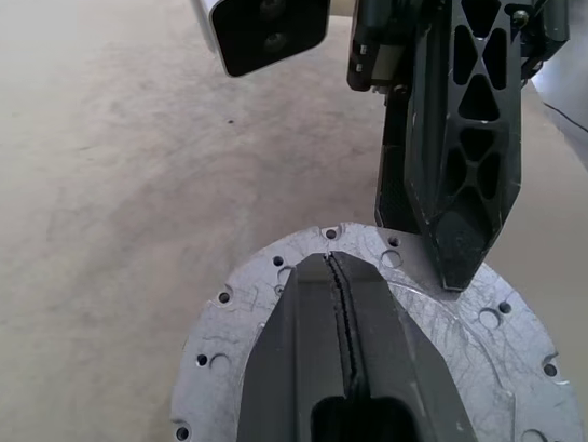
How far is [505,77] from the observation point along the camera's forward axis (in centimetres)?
10.3

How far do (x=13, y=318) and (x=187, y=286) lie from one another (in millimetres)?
60

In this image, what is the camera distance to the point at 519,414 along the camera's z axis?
0.093 metres

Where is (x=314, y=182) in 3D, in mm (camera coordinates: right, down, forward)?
(9, -17, 189)

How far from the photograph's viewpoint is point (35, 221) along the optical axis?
0.555ft

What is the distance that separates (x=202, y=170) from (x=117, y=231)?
0.046m

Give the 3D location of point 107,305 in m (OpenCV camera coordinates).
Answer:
(-0.065, 0.030, 0.146)

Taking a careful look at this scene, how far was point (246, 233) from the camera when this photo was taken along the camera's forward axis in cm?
17.0

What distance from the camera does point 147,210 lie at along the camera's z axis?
176mm

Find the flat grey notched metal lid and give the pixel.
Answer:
(261, 318)

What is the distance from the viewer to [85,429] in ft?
0.389

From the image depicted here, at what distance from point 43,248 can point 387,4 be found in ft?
0.483

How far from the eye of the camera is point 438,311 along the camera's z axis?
0.109 meters

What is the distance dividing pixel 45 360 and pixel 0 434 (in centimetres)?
2.3

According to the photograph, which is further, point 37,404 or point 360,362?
point 37,404

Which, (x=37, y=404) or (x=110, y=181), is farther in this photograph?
(x=110, y=181)

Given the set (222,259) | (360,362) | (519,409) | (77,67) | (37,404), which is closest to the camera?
(360,362)

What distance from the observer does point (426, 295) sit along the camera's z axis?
112mm
